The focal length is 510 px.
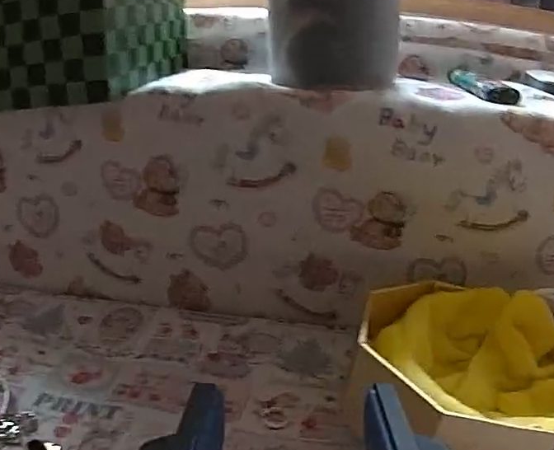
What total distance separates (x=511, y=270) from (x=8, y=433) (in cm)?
29.1

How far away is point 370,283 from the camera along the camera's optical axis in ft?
0.977

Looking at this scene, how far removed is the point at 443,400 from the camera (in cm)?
18.2

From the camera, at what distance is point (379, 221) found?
282 millimetres

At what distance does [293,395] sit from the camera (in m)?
0.250

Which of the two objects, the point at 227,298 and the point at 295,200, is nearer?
the point at 295,200

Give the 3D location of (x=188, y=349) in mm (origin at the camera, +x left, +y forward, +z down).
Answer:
(52, 284, 71)

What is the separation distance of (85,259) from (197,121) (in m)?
0.130

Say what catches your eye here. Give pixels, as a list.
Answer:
- box (480, 404)

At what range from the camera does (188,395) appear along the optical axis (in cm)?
24.9

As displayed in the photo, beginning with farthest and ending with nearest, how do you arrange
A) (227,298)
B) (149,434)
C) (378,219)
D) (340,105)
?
(227,298), (378,219), (340,105), (149,434)

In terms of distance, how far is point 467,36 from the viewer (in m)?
0.333

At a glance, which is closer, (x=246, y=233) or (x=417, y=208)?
(x=417, y=208)

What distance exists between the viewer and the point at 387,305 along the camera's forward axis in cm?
25.3

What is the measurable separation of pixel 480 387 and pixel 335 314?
109 mm

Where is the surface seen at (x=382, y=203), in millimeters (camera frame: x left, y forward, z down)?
(-59, 276, -12)

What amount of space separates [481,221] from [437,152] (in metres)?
0.047

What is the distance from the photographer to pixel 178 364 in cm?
27.2
